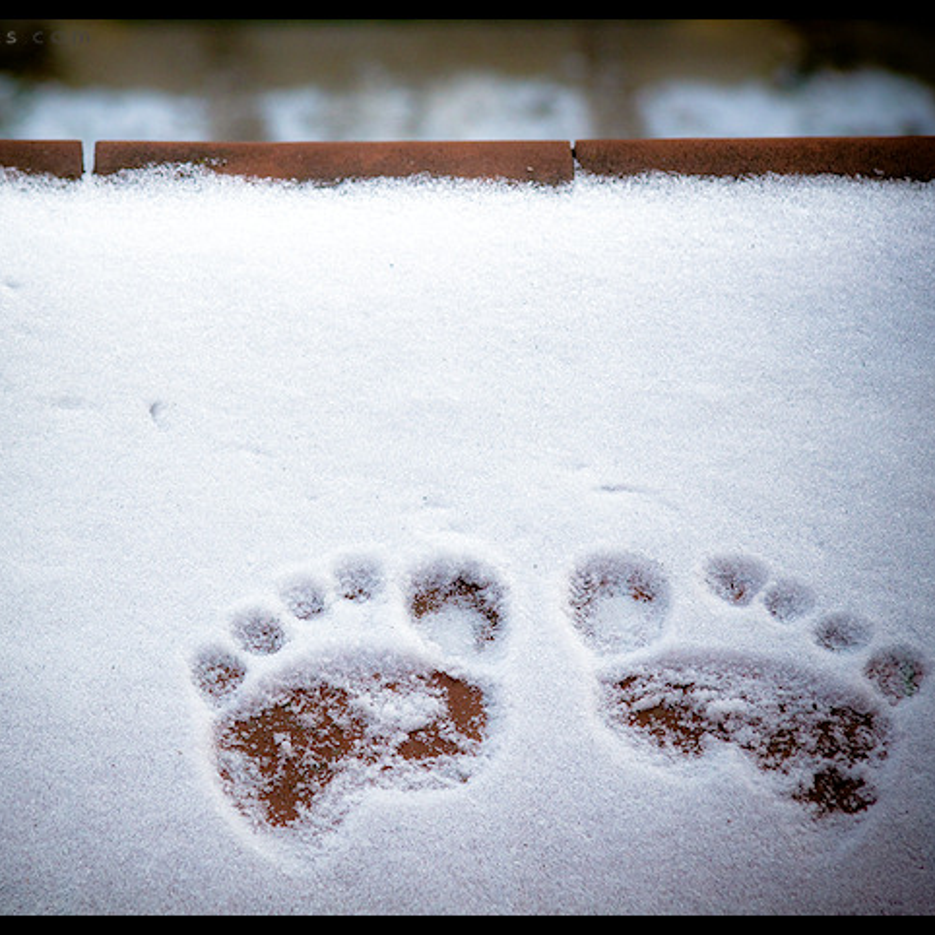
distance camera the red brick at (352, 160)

35.6 cm

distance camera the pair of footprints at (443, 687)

31.1 cm

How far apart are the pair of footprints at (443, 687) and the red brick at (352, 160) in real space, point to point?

20.3 cm

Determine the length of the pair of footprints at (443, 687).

24.6 cm

